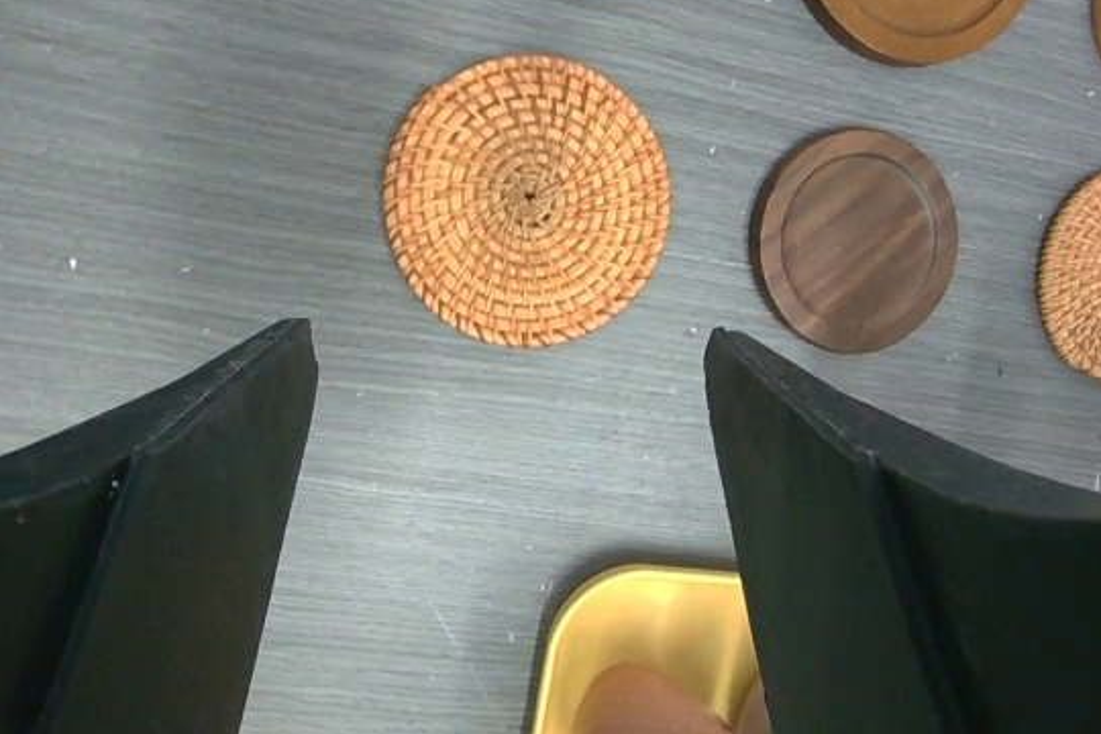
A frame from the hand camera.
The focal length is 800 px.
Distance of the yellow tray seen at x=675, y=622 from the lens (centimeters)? 31.4 cm.
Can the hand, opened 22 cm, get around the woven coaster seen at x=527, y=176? Yes.
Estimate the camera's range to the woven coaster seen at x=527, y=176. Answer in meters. 0.292 m.
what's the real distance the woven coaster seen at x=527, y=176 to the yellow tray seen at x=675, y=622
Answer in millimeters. 185 mm.
